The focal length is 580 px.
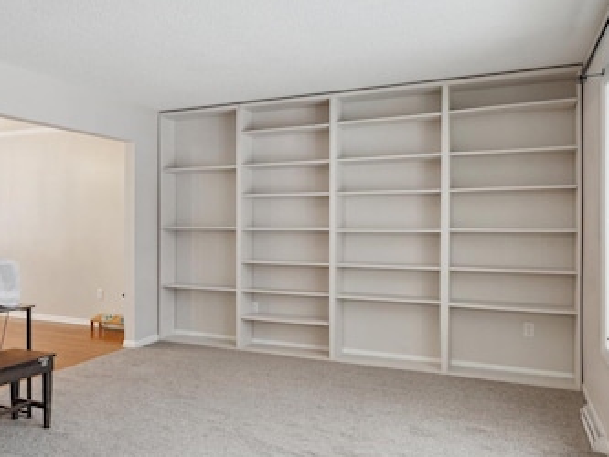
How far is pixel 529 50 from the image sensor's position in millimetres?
4120

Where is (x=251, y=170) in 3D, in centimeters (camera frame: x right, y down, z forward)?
(-54, -56, 567)

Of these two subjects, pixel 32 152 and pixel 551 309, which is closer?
pixel 551 309

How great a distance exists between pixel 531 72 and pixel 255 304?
3022 millimetres

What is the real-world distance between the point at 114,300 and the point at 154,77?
121 inches

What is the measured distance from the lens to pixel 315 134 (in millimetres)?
5514

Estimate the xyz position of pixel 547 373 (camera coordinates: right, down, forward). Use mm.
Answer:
(1840, 1131, 4813)

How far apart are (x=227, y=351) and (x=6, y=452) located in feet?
8.98

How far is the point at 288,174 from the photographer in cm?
560

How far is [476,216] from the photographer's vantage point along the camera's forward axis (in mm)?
5005

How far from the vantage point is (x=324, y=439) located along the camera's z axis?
325cm

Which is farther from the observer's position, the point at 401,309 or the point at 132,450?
the point at 401,309

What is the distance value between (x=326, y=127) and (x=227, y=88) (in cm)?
94

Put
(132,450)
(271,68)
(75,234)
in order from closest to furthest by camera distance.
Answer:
(132,450), (271,68), (75,234)

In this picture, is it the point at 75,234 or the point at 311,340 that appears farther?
the point at 75,234

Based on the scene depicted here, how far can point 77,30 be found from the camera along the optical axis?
3.26 meters

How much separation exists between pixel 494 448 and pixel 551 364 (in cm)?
180

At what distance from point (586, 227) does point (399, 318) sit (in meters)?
1.60

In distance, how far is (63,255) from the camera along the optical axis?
6.68 metres

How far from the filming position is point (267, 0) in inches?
118

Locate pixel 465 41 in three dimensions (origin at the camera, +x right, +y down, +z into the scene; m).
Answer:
(0.97, -1.17, 3.85)

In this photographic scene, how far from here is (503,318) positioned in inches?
195

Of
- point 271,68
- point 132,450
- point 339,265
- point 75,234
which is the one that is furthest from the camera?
point 75,234
